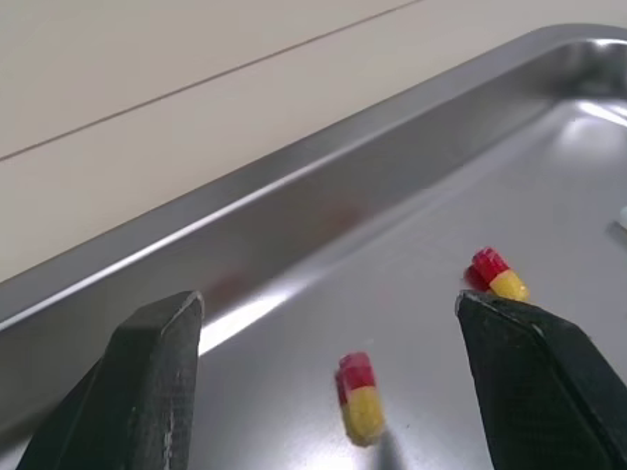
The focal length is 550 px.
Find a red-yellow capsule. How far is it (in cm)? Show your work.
Location: (357, 388)
Opposite edges: (349, 354), (370, 444)
Span in the image = √((370 − 349)² + (444 − 354)²) = 92 px
Actual span ≈ 2.2 cm
Distance = focal length × actual span ÷ span in the image = 550 × 2.2 ÷ 92 = 13.2 cm
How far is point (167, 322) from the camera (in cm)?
8.0
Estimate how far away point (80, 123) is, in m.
0.180
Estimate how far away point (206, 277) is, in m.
0.133
